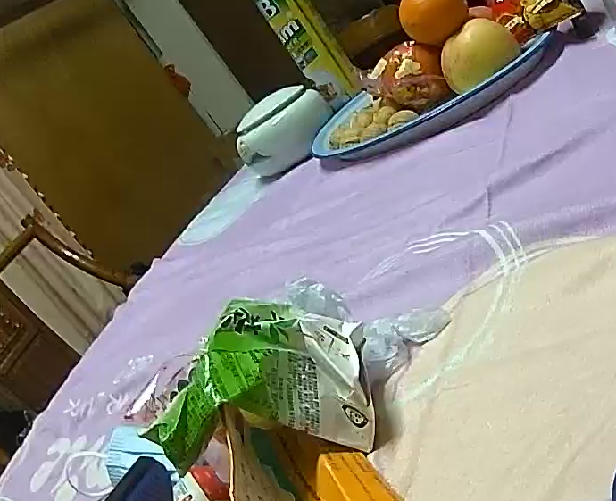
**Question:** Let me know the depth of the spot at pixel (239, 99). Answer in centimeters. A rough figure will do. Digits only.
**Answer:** 272

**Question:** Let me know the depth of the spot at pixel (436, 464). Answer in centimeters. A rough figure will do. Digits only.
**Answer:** 19

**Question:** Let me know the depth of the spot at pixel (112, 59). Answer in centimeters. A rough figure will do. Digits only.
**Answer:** 245

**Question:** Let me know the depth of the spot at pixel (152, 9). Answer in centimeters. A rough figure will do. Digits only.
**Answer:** 255

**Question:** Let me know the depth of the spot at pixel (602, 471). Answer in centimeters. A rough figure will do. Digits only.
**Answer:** 14

